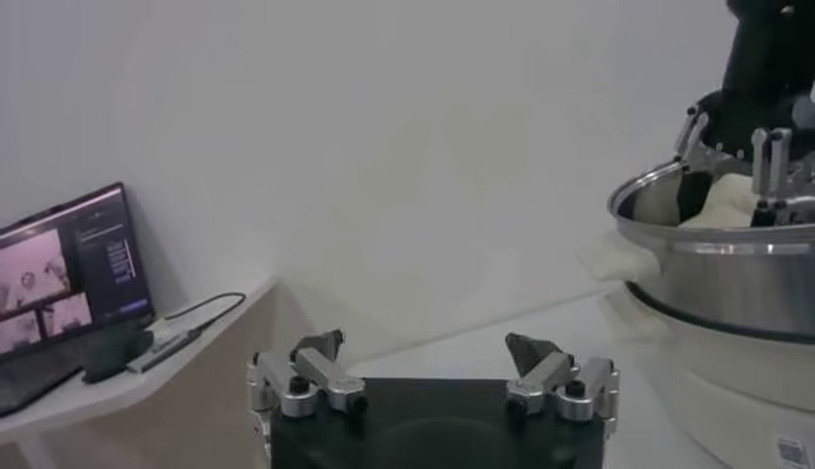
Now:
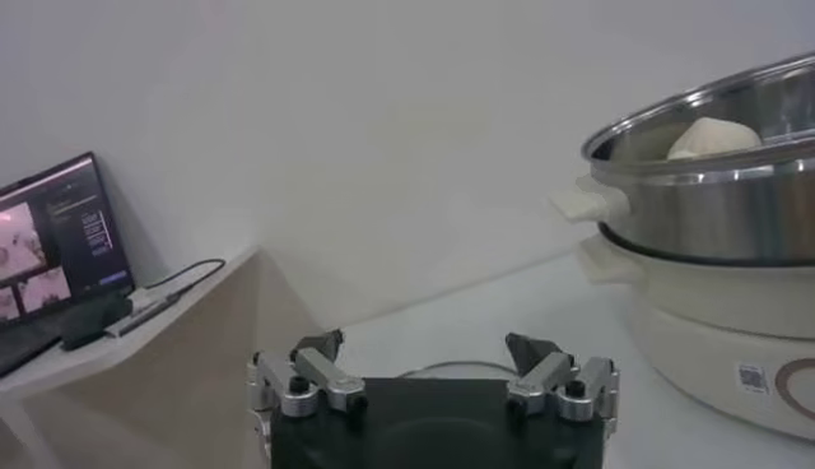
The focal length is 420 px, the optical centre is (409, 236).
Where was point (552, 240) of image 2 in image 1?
[570, 282]
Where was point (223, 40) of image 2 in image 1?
[253, 79]
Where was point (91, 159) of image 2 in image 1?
[119, 189]
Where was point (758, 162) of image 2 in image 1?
[792, 239]
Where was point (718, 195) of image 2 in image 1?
[751, 267]
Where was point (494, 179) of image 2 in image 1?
[514, 220]
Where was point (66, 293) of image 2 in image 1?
[88, 319]
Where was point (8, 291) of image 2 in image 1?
[31, 315]
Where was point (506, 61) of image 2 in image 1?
[528, 106]
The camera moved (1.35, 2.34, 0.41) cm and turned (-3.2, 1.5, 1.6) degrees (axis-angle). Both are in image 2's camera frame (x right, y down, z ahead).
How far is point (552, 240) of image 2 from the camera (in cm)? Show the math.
Same point in image 1: (570, 282)
Lens distortion: small
Without the rotation = (570, 282) rotated by (3.2, -1.5, -1.6) degrees = (558, 254)
Shift in y = 254 - 240 = 14 px
Pixels from centre = 254 - 236 = 18 px
Depth = (focal length * move down - pixels from centre * move ahead) / shift = (420 * 2.34 - 18 * 0.41) / 14 = (982.8 - 7.38) / 14 = 975.42 / 14 = 69.7 cm
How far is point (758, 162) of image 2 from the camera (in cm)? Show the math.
Same point in image 1: (792, 239)
Lens distortion: small
Without the rotation = (792, 239) rotated by (3.2, -1.5, -1.6) degrees = (773, 205)
Shift in y = 205 - 162 = 43 px
Pixels from centre = 205 - 236 = -31 px
Depth = (focal length * move down - pixels from centre * move ahead) / shift = (420 * 2.34 - (-31) * 0.41) / 43 = (982.8 - (-12.71)) / 43 = 995.51 / 43 = 23.2 cm
